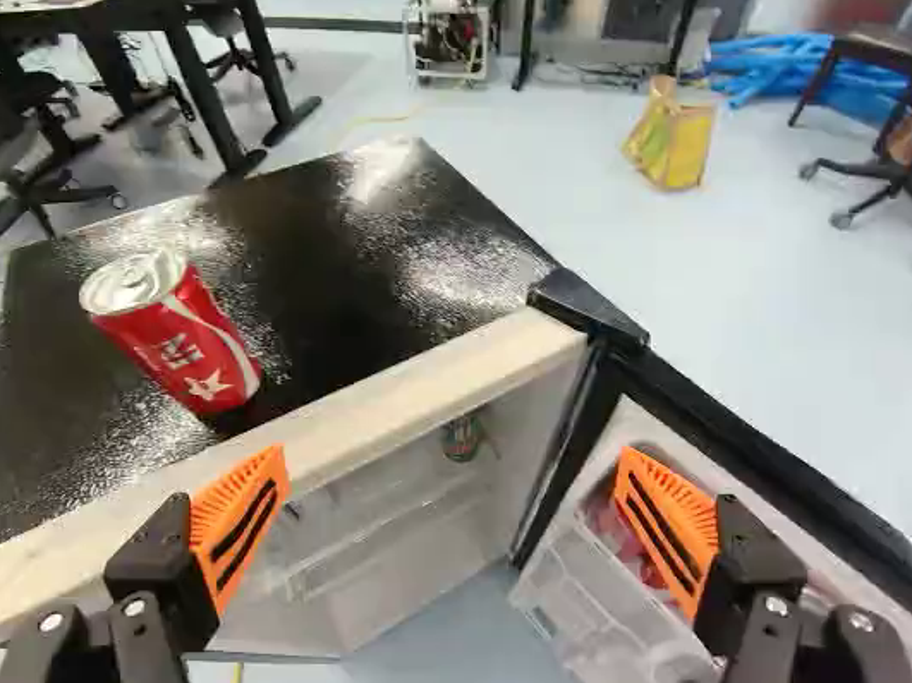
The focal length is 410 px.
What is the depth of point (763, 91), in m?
2.48
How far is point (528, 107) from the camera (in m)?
2.46
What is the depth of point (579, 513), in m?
0.38
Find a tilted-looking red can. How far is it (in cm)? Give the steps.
Location: (182, 338)
Edge pixels: (142, 364), (212, 294)
Size in pixels = √((212 − 142)² + (364 − 294)²) = 99 px
True size ≈ 6.1 cm
Depth = focal length × true size ÷ size in pixels = 410 × 6.1 ÷ 99 = 25.3 cm
